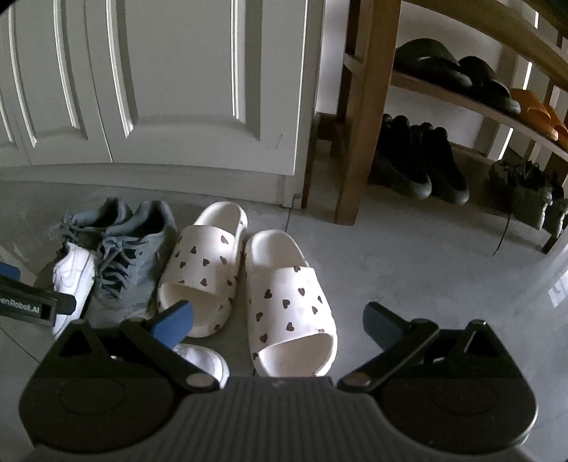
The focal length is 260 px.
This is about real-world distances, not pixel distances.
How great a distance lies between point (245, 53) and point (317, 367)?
407mm

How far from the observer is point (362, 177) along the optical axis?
412 mm

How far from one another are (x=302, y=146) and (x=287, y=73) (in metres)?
0.127

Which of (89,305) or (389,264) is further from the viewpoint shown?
(389,264)

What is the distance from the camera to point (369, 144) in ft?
1.205

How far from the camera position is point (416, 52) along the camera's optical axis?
0.324 metres

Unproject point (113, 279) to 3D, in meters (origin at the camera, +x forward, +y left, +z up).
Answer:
(0.316, 0.231, -0.056)

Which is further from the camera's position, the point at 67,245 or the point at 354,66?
the point at 354,66

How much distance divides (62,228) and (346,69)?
656mm

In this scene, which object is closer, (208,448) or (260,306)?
(208,448)

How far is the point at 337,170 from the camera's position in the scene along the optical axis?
618 millimetres

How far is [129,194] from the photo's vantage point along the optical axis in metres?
0.521

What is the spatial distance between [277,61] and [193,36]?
12.9 centimetres

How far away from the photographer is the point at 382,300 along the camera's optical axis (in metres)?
0.379

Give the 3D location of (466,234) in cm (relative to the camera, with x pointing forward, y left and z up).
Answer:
(49.1, -42.6, 1.0)

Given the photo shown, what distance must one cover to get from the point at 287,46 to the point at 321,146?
0.420 m

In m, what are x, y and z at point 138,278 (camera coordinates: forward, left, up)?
(0.328, 0.193, -0.054)

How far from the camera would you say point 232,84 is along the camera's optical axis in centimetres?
33.2

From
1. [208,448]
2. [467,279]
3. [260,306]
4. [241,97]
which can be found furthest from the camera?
[467,279]

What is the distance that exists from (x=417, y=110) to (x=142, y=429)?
83.3 cm

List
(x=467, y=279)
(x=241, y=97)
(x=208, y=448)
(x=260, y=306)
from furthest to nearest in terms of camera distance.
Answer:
(x=467, y=279) → (x=241, y=97) → (x=260, y=306) → (x=208, y=448)

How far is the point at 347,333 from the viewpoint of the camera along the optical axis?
34.0cm

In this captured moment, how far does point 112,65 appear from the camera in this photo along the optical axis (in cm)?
30.6
